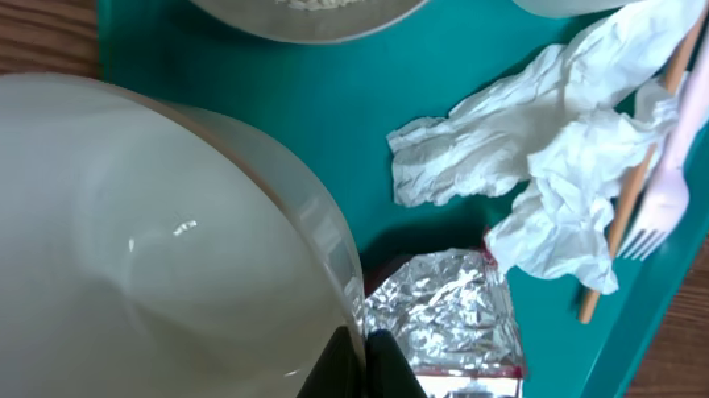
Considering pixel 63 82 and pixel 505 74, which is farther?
pixel 505 74

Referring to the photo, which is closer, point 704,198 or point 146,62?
point 146,62

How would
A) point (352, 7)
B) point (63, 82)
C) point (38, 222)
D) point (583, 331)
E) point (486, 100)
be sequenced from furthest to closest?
point (583, 331), point (486, 100), point (352, 7), point (38, 222), point (63, 82)

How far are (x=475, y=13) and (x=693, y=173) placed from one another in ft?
0.49

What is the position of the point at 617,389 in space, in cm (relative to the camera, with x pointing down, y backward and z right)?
(12.0, -26.4, 16.6)

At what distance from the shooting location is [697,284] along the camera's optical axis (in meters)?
0.26

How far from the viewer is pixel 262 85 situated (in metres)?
0.19

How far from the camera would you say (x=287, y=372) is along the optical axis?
0.14 metres

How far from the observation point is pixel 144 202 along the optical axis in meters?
0.14

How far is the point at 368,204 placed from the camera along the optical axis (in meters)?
0.21

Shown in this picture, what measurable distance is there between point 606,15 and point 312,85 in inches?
5.25

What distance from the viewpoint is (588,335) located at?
264 mm

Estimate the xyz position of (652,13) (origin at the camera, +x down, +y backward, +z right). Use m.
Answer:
(-0.075, -0.167, 0.120)

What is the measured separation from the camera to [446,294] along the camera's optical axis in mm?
201

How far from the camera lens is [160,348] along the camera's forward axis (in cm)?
14.7

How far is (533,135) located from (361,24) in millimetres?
96

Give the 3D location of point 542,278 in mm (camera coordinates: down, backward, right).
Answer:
(43, -226, 100)

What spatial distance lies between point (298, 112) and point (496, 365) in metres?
0.15

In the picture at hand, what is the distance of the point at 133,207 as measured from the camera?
0.454 feet

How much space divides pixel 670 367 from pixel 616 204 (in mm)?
150

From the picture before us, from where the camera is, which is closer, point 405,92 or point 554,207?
point 554,207

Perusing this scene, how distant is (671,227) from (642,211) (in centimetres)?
2.2

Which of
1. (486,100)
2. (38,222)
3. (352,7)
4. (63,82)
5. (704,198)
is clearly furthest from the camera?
(704,198)
